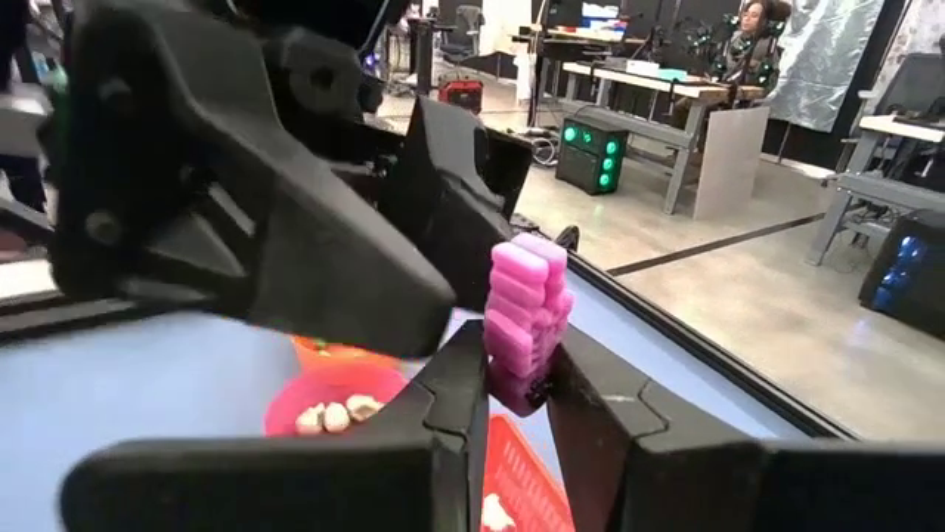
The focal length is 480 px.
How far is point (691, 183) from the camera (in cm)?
356.9
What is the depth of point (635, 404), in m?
0.07
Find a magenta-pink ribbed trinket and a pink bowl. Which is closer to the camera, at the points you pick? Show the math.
Magenta-pink ribbed trinket: pixel (526, 319), depth ≈ 8.7 cm
Pink bowl: pixel (332, 414), depth ≈ 39.8 cm
Depths: 8.7 < 39.8
Closer: magenta-pink ribbed trinket
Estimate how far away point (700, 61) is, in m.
3.10
